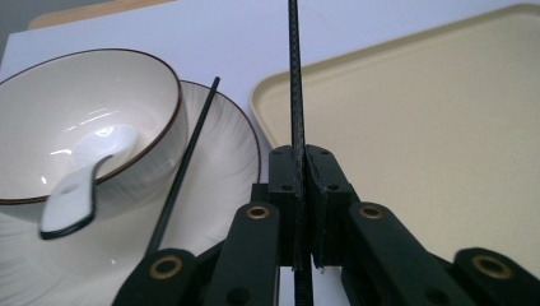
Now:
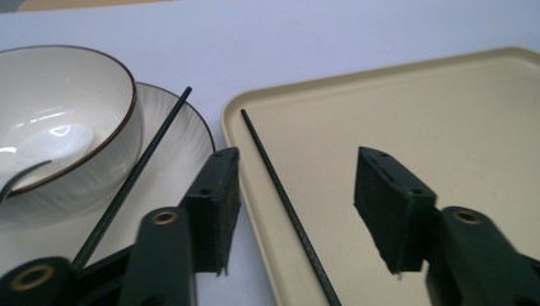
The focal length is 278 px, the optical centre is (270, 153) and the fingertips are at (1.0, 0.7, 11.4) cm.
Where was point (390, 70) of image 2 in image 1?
[403, 41]
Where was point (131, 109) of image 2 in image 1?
[179, 104]
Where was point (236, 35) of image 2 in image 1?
[247, 23]
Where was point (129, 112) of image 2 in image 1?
[177, 107]
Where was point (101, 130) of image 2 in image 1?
[143, 127]
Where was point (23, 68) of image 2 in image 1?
[70, 73]
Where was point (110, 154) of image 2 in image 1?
[169, 141]
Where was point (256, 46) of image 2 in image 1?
[269, 32]
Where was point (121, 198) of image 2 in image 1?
[178, 184]
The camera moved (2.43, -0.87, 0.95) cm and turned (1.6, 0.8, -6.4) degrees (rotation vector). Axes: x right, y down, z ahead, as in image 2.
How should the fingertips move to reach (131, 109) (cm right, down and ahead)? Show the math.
Same point in image 1: (179, 104)
Lens distortion: small
Corrected for the turn = (179, 104) rotated by (-1.6, -0.8, 6.4) degrees = (181, 102)
Shift in x = 181 − 131 = 50 px
Pixels from centre = 181 − 270 = -89 px
Depth = (focal length × move right − pixels from centre × move ahead) ÷ shift = (278 × 2.43 − (-89) × 0.95) ÷ 50 = (675.54 − (-84.55)) ÷ 50 = 760.09 ÷ 50 = 15.2 cm
Right of the camera = (x − centre x) × depth ÷ focal length = (131 − 270) × 15.2 ÷ 278 = -7.6 cm
Down from the camera = (y − centre y) × depth ÷ focal length = (109 − 153) × 15.2 ÷ 278 = -2.4 cm
Offset = (right, down, depth) − fingertips = (-7.6, -2.4, 15.2) − (1.0, 0.7, 11.4) = (-8.6, -3.1, 3.8) cm
Between the fingers? no
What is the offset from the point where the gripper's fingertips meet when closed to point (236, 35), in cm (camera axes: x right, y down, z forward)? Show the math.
Same point in image 1: (247, 23)
Lens distortion: small
Corrected for the turn = (247, 23) rotated by (-1.6, -0.8, 6.4) degrees = (257, 30)
Shift in x = 257 − 236 = 21 px
Pixels from centre = 257 − 270 = -13 px
Depth = (focal length × move right − pixels from centre × move ahead) ÷ shift = (278 × 2.43 − (-13) × 0.95) ÷ 21 = (675.54 − (-12.35)) ÷ 21 = 687.89 ÷ 21 = 32.8 cm
Right of the camera = (x − centre x) × depth ÷ focal length = (236 − 270) × 32.8 ÷ 278 = -4.0 cm
Down from the camera = (y − centre y) × depth ÷ focal length = (35 − 153) × 32.8 ÷ 278 = -13.9 cm
Offset = (right, down, depth) − fingertips = (-4.0, -13.9, 32.8) − (1.0, 0.7, 11.4) = (-5.0, -14.6, 21.4) cm
Between the fingers? no
